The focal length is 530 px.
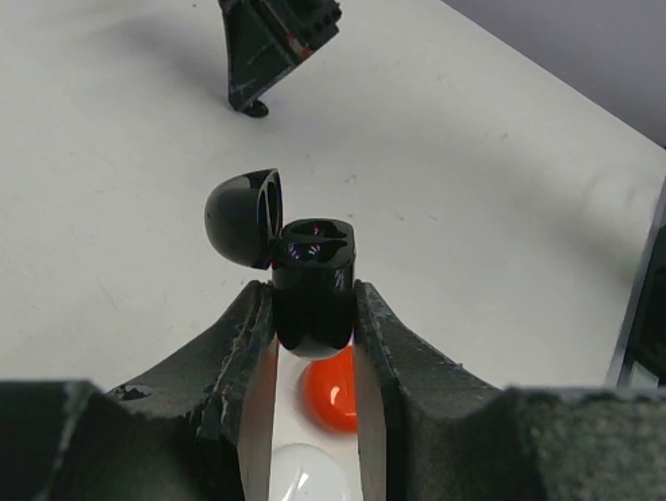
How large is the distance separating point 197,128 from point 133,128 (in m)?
0.046

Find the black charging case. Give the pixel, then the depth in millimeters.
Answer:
[316,268], 119 millimeters

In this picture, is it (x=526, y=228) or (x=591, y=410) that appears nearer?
(x=591, y=410)

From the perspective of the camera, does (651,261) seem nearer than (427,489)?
No

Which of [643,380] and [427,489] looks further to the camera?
[643,380]

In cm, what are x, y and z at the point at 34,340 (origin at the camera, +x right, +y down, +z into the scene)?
(-15.0, 4.5, 26.0)

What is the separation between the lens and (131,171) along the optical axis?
1.132ft

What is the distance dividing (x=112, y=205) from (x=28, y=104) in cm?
10.4

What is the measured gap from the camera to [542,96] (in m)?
0.624

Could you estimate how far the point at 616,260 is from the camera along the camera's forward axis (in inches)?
18.75

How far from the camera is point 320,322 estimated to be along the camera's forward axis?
0.126 m

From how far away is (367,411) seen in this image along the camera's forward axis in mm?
101

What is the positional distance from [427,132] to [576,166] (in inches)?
6.96

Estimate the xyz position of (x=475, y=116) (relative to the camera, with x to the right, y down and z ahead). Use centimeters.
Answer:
(14.6, -13.8, 54.2)

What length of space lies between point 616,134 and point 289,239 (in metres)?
0.630

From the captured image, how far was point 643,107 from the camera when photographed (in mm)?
677

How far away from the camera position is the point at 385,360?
0.090 meters

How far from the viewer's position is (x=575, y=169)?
54.6 cm
